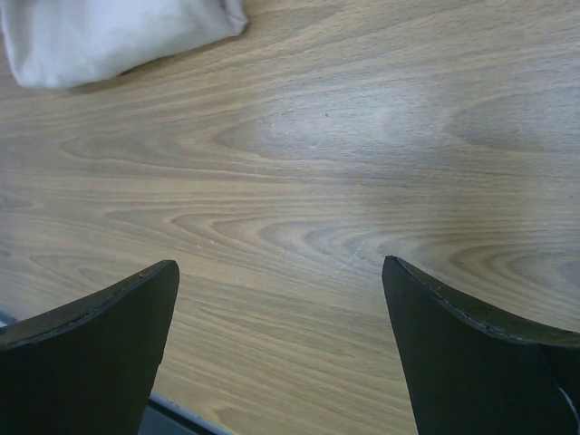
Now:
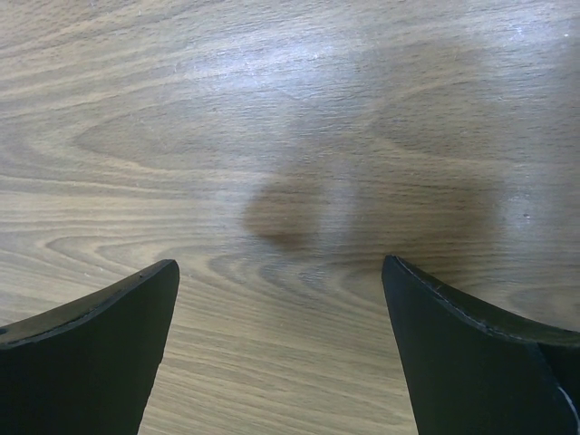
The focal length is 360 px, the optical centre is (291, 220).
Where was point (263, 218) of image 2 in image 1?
[353, 199]
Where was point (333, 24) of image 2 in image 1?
[422, 54]
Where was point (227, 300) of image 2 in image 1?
[313, 269]
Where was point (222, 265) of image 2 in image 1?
[314, 239]
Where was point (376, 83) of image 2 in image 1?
[452, 96]
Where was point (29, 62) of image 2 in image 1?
[193, 82]
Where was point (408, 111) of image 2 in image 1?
[475, 115]
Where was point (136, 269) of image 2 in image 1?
[241, 242]
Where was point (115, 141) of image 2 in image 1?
[245, 138]
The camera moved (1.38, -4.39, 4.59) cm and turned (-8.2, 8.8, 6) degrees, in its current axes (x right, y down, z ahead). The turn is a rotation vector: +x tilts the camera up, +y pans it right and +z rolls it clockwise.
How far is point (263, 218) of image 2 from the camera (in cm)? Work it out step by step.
Same point in image 1: (353, 199)
Lens distortion: small
Without the rotation = (353, 199) rotated by (8.2, -8.8, -6) degrees = (293, 144)
Disparity in y = 144 - 218 = -74 px
Pixels from centre = 144 - 220 = -76 px
Depth = (focal length · move down - pixels from centre · move ahead) / disparity = (360 · (-4.39) - (-76) · 4.59) / (-74) = (-1580.4 - (-348.84)) / (-74) = -1231.56 / (-74) = 16.6 cm
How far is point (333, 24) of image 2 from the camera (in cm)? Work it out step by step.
Same point in image 1: (422, 54)
Lens distortion: small
Without the rotation = (422, 54) rotated by (8.2, -8.8, -6) degrees = (349, -16)
Disparity in y = -16 - 24 = -40 px
Pixels from centre = -16 - 220 = -236 px
Depth = (focal length · move down - pixels from centre · move ahead) / disparity = (360 · (-4.39) - (-236) · 4.59) / (-40) = (-1580.4 - (-1083.24)) / (-40) = -497.16 / (-40) = 12.4 cm
